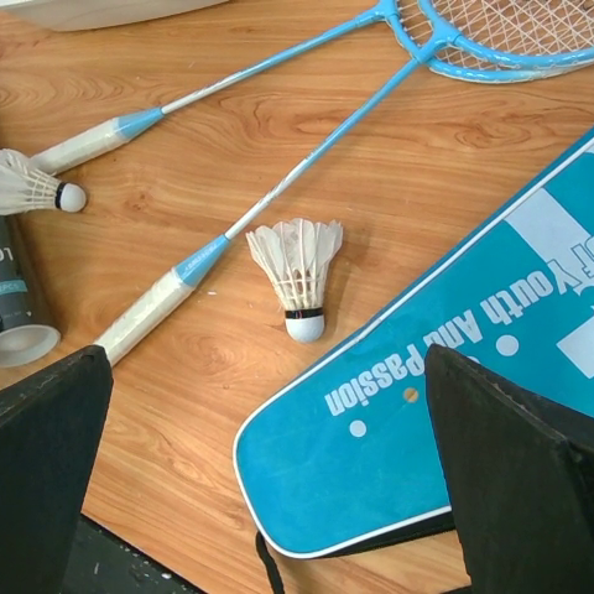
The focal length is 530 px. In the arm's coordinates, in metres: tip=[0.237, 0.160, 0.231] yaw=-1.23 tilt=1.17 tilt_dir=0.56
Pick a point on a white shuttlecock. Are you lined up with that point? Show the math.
White shuttlecock: at (24, 191)
Going straight down, the gripper lands at: (418, 394)
Error right in the picture ~ -0.344 m
Error up in the picture ~ 0.199 m
Picture right, in the arm's axes = (cos(yaw), sin(yaw)) = (cos(-1.23), sin(-1.23)) = (0.334, -0.942)
Picture up, in the arm's axes = (-sin(yaw), cos(yaw)) = (0.942, 0.334)
Move = error right * picture right + error up * picture up = -0.344 * (0.334, -0.942) + 0.199 * (0.942, 0.334) = (0.073, 0.391) m
New position = tip + move = (0.237, 0.160) + (0.073, 0.391) = (0.310, 0.551) m
Length of the move = sqrt(0.073**2 + 0.391**2) = 0.398 m
Lined up (within 0.02 m)? 0.398 >= 0.02, so no
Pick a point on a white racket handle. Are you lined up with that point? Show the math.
White racket handle: at (110, 135)
Going straight down, the gripper lands at: (418, 394)
Error right in the picture ~ -0.259 m
Error up in the picture ~ 0.243 m
Picture right, in the arm's axes = (cos(yaw), sin(yaw)) = (cos(-1.23), sin(-1.23)) = (0.334, -0.942)
Picture up, in the arm's axes = (-sin(yaw), cos(yaw)) = (0.942, 0.334)
Move = error right * picture right + error up * picture up = -0.259 * (0.334, -0.942) + 0.243 * (0.942, 0.334) = (0.142, 0.325) m
New position = tip + move = (0.237, 0.160) + (0.142, 0.325) = (0.379, 0.485) m
Length of the move = sqrt(0.142**2 + 0.325**2) = 0.355 m
Lined up (within 0.02 m)? 0.355 >= 0.02, so no
